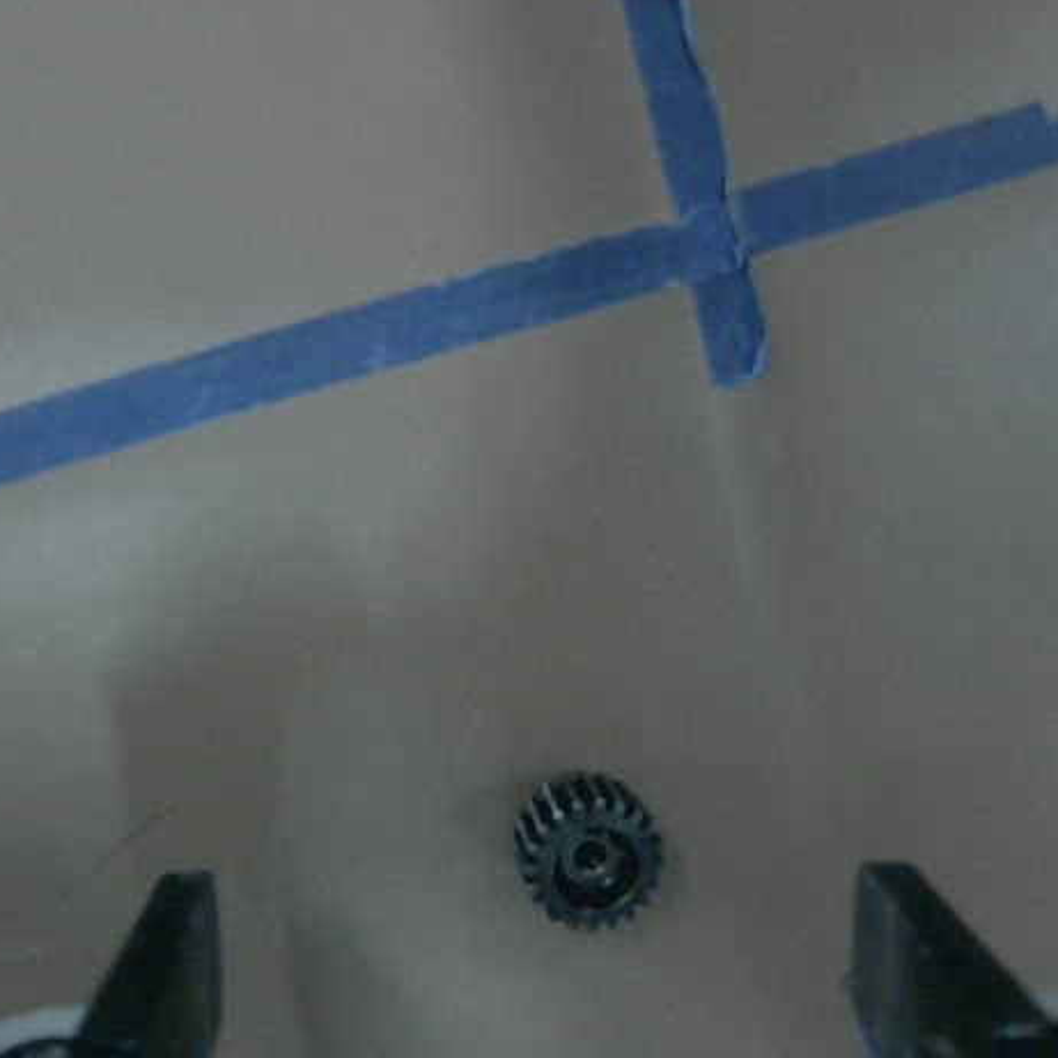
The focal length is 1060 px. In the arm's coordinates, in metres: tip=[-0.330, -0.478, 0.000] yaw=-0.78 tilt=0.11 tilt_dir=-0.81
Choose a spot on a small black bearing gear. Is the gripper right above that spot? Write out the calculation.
Small black bearing gear: at (588, 852)
Going straight down, the gripper lands at: (523, 876)
Error right in the image ~ 0.011 m
Error up in the image ~ 0.003 m
Image right, in the arm's axes = (cos(yaw), sin(yaw)) = (cos(-0.78), sin(-0.78)) = (0.711, -0.703)
Image up, in the arm's axes = (-sin(yaw), cos(yaw)) = (0.703, 0.711)
Move = error right * image right + error up * image up = 0.011 * (0.711, -0.703) + 0.003 * (0.703, 0.711) = (0.010, -0.006) m
Goal = tip + move = (-0.330, -0.478) + (0.010, -0.006) = (-0.320, -0.484) m
Distance to move = sqrt(0.010**2 + (-0.006)**2) = 0.012 m
Lined up (within 0.02 m)? 0.012 < 0.02, so yes
